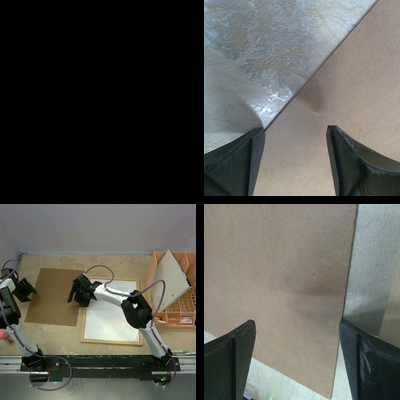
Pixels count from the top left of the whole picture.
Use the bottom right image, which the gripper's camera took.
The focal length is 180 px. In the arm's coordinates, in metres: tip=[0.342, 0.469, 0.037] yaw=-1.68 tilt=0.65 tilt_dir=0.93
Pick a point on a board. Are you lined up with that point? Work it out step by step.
Board: at (257, 265)
Spot straight below the gripper: (308, 312)
Gap right in the image ≈ -0.055 m
Gap up in the image ≈ 0.034 m
Image right, in the arm's axes = (cos(yaw), sin(yaw)) = (cos(-1.68), sin(-1.68)) = (-0.109, -0.994)
Image up, in the arm's axes = (-sin(yaw), cos(yaw)) = (0.994, -0.109)
Move = gap right × image right + gap up × image up = -0.055 × (-0.109, -0.994) + 0.034 × (0.994, -0.109) = (0.040, 0.051) m
Goal = tip + move = (0.342, 0.469) + (0.040, 0.051) = (0.382, 0.520) m
Distance to move = √(0.040² + 0.051²) = 0.065 m
Lined up (within 0.02 m)? 0.065 ≥ 0.02, so no
